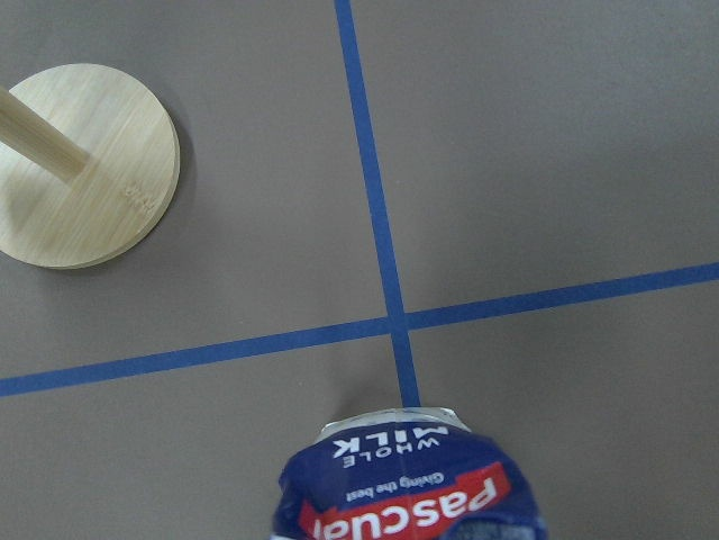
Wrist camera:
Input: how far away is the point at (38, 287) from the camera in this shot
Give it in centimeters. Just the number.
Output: 30.8
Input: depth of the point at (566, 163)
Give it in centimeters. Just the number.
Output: 31.3
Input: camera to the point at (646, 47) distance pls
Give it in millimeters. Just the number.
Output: 324
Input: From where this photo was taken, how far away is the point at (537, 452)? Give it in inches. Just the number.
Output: 11.3
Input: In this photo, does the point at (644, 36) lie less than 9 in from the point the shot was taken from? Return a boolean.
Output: false
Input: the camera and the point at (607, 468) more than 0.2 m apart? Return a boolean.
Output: true
